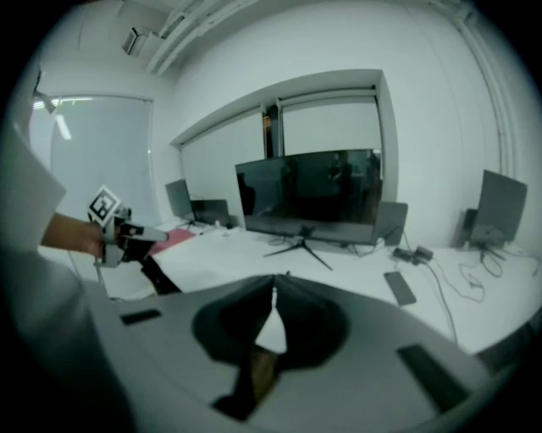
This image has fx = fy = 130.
- Tell me which of the point at column 345, row 241 and the point at column 292, row 131 sits nearer to the lens.
- The point at column 345, row 241
- distance from camera to the point at column 275, row 160? Give it in centimeters. A rough figure will do.
- 50cm
- How far would I have to move to get from the point at column 383, row 135 to the point at column 343, row 273 in a straight line? Give it in centimeters. A rough figure will do.
- 88cm
- Can you tell how far the point at column 383, row 135 is from the camera? Give it in centimeters. A rough figure will do.
- 61cm
- Camera-to-point at column 343, row 273 range? Give it in centimeters. A rough figure will do.
- 45cm
- i need the depth for the point at column 191, row 244
Give it in centimeters. A rough figure will do.
- 78cm
- Not the pixel distance, the real one: how far is the point at column 292, row 131 from the point at column 345, row 241? Give it in centimeters. A rough figure will do.
- 84cm
- What's the depth to the point at column 174, row 191? Give it in centimeters. A rough figure will do.
- 104cm
